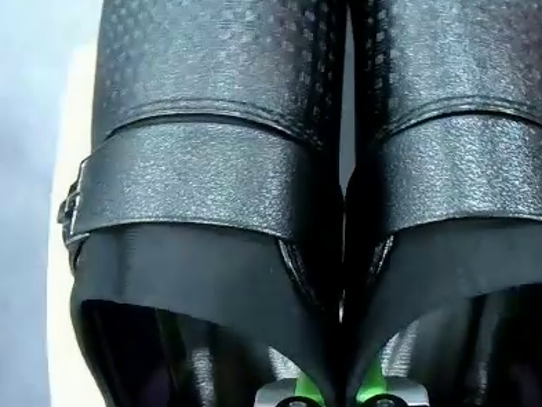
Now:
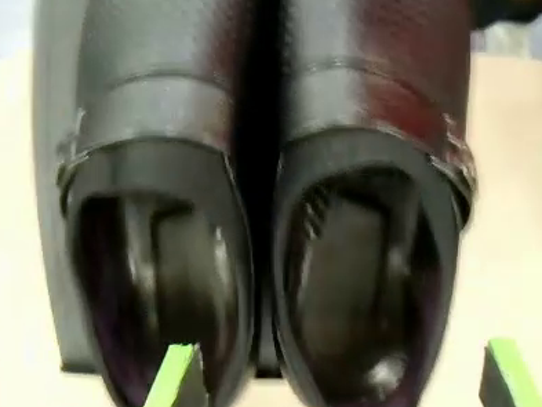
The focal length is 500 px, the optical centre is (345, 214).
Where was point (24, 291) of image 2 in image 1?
hidden
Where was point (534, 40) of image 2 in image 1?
out of view
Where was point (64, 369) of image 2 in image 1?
hidden
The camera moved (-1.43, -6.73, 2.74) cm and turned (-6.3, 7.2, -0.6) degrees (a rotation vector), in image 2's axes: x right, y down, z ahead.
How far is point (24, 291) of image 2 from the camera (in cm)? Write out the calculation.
Same point in image 1: hidden, so can't triangulate
Depth ≈ 30.0 cm
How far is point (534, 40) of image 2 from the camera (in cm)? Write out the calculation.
Same point in image 1: out of view, so can't triangulate
Depth ≈ 132.9 cm
